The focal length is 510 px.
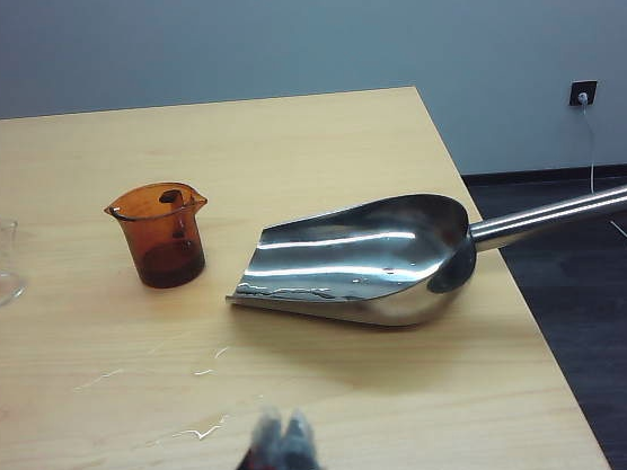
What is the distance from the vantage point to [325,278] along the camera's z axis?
36.9cm

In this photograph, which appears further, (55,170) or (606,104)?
(606,104)

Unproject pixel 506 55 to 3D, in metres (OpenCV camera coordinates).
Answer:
(0.685, -0.635, 1.795)

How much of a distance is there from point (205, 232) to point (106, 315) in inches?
4.59

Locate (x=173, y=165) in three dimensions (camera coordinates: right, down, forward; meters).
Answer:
(-0.162, -0.081, 0.598)

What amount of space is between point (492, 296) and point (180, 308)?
0.712 feet

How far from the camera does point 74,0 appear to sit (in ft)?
5.569

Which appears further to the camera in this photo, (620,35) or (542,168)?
(542,168)

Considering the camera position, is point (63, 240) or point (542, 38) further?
point (542, 38)

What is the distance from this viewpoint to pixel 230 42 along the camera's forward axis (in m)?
1.741

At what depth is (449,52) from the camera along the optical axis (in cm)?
179.3

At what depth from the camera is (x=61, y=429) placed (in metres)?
0.287

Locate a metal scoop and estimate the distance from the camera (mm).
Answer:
(361, 256), 382 mm

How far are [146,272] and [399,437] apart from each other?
22.3 cm

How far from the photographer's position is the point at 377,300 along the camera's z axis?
303mm

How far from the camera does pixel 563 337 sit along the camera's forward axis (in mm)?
1334

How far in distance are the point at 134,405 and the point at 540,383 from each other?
0.227 m

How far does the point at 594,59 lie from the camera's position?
1.791 meters
